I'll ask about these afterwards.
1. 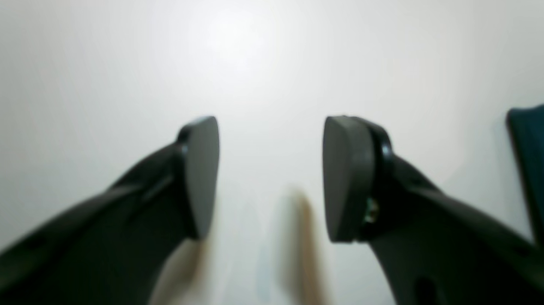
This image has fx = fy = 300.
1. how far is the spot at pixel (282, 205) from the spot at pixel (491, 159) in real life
Roughly 13.0 cm in a straight line.
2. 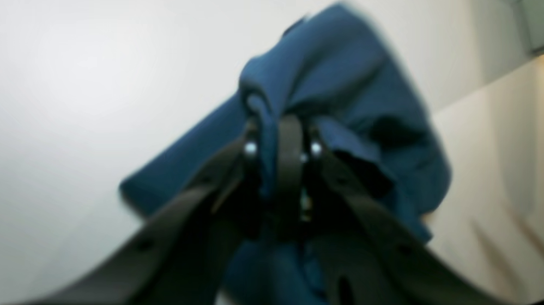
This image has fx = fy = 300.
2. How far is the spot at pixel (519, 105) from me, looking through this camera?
About 41.9 cm.
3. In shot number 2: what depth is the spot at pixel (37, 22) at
The spot at pixel (37, 22) sits about 18.8 cm away.
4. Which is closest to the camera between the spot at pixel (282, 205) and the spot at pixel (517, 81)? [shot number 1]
I'd say the spot at pixel (282, 205).
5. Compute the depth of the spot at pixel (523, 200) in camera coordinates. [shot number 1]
The spot at pixel (523, 200) sits about 17.4 cm away.
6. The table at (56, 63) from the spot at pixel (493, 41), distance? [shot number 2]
approx 53.6 cm
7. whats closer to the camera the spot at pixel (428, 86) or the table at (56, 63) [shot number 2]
The table at (56, 63), by the look of it.
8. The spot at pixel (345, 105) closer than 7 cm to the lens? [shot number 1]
no
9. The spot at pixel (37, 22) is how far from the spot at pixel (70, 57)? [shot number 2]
Just about 3.0 cm.
